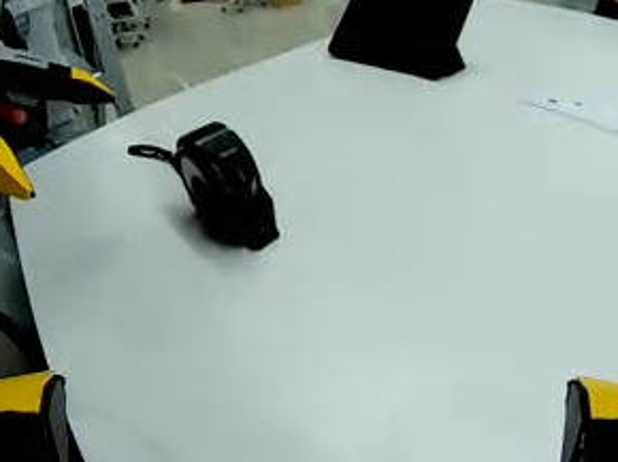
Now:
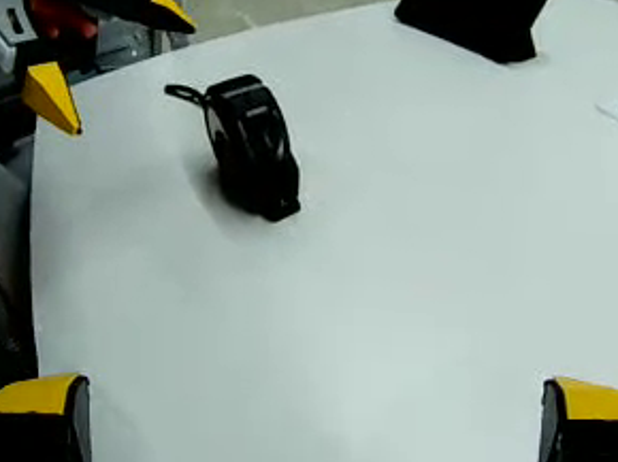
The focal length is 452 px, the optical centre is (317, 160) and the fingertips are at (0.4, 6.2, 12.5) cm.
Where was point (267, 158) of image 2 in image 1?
[243, 193]
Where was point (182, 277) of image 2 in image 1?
[183, 312]
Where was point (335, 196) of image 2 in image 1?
[307, 221]
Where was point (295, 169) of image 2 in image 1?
[269, 200]
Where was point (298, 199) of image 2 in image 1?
[276, 226]
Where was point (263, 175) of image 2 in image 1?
[241, 209]
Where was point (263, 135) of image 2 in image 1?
[237, 172]
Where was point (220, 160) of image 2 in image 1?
[197, 204]
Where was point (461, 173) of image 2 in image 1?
[416, 182]
